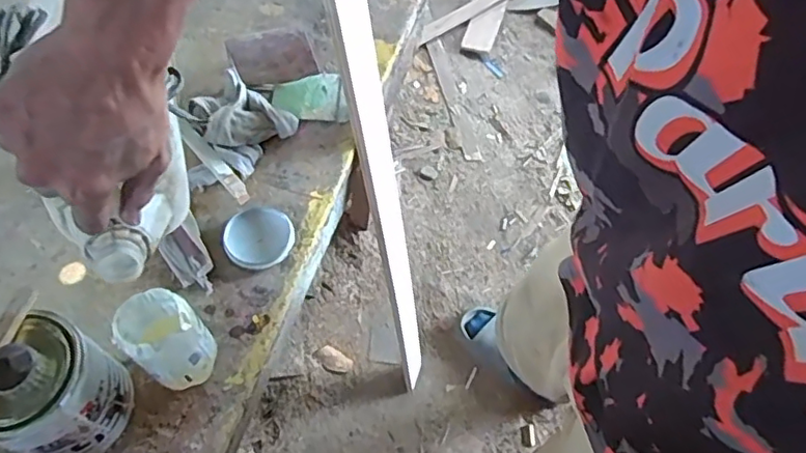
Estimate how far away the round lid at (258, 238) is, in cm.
69.4
